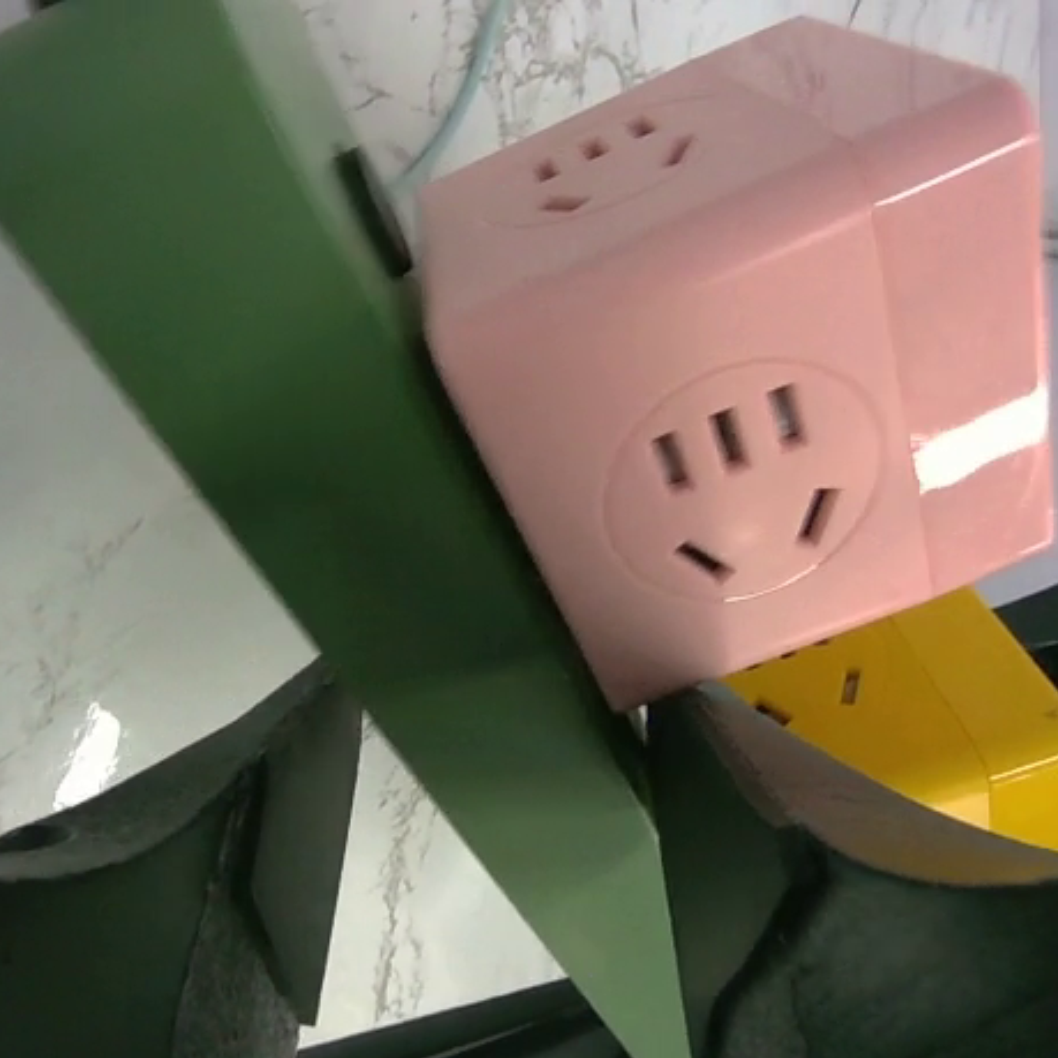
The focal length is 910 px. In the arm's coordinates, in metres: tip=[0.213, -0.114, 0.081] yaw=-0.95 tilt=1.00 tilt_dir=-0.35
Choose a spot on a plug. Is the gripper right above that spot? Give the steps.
Plug: at (734, 310)
Spot straight below the gripper: (498, 668)
Offset right in the image ≈ -0.023 m, ignoring height (the point only appears right of the landing spot because of the viewpoint)
Offset up in the image ≈ 0.063 m
Image right, in the arm's axes = (cos(yaw), sin(yaw)) = (cos(-0.95), sin(-0.95)) = (0.582, -0.813)
Image up, in the arm's axes = (-sin(yaw), cos(yaw)) = (0.813, 0.582)
Move = offset right * image right + offset up * image up = -0.023 * (0.582, -0.813) + 0.063 * (0.813, 0.582) = (0.038, 0.055) m
Goal = tip + move = (0.213, -0.114) + (0.038, 0.055) = (0.251, -0.059) m
Length of the move = sqrt(0.038^2 + 0.055^2) = 0.067 m
Lined up (within 0.02 m)? 0.067 >= 0.02, so no
